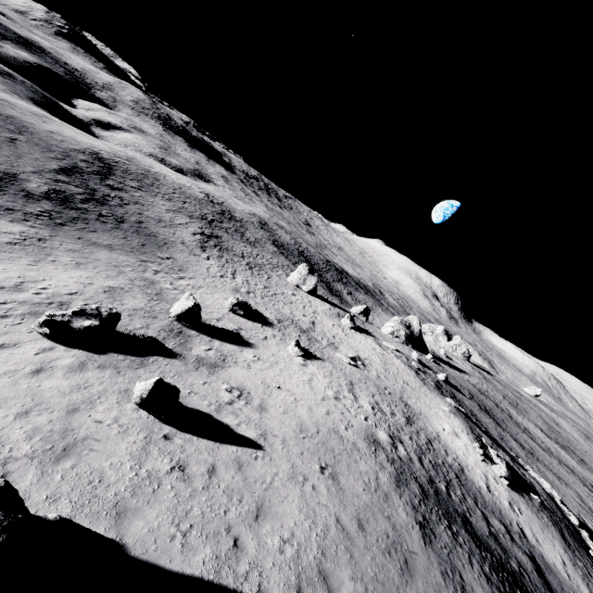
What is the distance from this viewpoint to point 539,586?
14727 millimetres

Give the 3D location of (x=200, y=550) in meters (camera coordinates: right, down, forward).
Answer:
(-2.39, 6.33, 7.38)

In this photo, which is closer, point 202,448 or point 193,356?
point 202,448

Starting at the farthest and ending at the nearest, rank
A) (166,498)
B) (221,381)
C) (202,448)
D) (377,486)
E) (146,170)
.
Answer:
(146,170)
(221,381)
(377,486)
(202,448)
(166,498)

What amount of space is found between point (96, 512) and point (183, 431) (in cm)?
397

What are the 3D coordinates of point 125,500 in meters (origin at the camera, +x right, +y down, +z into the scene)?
(-4.41, 5.26, 7.64)

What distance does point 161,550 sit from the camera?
6980 millimetres

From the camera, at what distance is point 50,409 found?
9.49 metres

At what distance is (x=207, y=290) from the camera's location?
34.2 m

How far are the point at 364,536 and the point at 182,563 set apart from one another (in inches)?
259

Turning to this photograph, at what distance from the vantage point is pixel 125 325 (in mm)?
17484

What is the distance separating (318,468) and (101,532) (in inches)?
322

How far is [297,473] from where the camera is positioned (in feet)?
38.4

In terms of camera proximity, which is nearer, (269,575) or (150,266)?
(269,575)

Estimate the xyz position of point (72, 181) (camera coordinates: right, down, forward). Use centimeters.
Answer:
(-2804, -1446, 3716)

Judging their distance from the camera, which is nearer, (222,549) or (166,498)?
(222,549)

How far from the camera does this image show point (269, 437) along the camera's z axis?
1292 cm

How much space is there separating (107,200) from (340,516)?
144 feet

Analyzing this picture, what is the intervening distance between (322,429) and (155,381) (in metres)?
9.45

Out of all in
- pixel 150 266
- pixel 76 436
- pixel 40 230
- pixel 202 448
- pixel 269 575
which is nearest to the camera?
pixel 269 575

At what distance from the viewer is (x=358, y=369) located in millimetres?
30844

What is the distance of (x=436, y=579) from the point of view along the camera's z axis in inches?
418

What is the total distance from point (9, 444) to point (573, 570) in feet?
101
